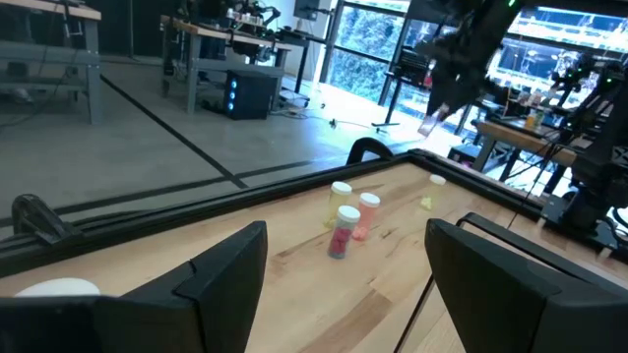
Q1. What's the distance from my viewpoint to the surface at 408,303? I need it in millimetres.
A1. 341 mm

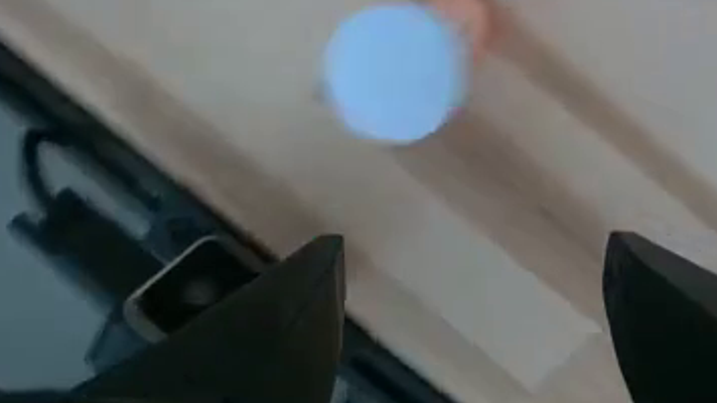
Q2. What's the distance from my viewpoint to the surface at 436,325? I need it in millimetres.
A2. 209 mm

